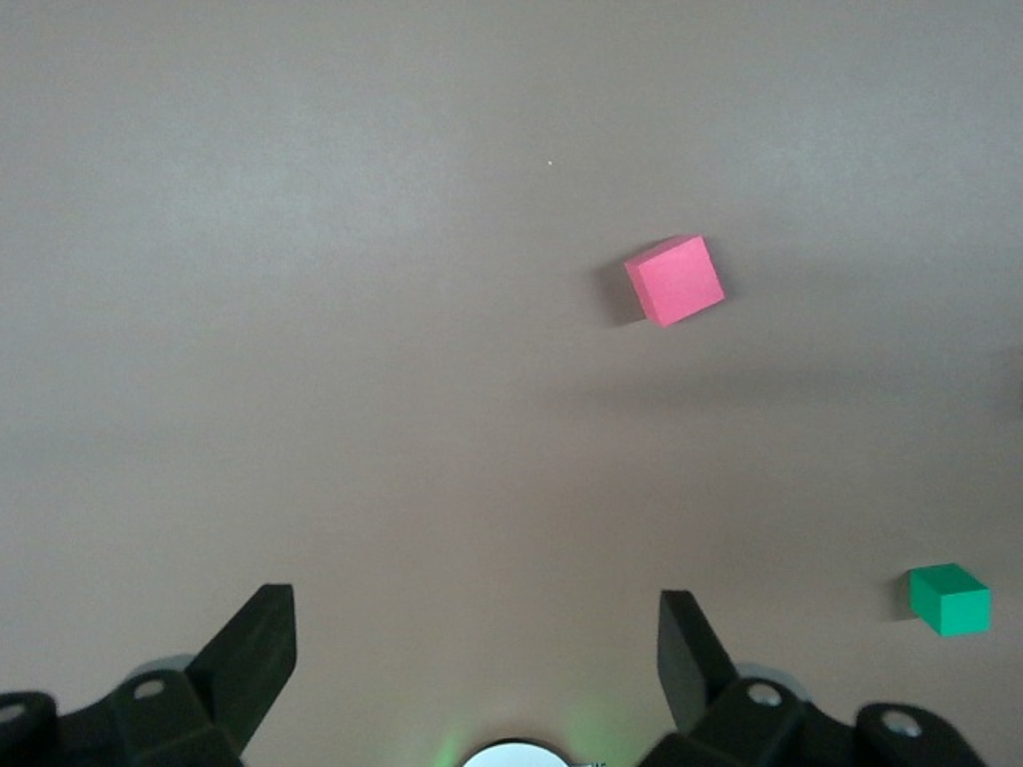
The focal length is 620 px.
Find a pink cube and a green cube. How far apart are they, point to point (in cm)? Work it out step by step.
Pink cube: pixel (676, 283), depth ≈ 52.8 cm
Green cube: pixel (950, 598), depth ≈ 61.8 cm
Offset in the image plane ≈ 42.5 cm
Depth offset = 61.8 - 52.8 = 9.0 cm
Distance = √(offset in the image plane² + depth offset²) = √(42.5² + 9.0²) = 43.4 cm
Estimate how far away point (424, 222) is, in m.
0.571
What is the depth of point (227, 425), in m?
0.617
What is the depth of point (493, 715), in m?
0.702
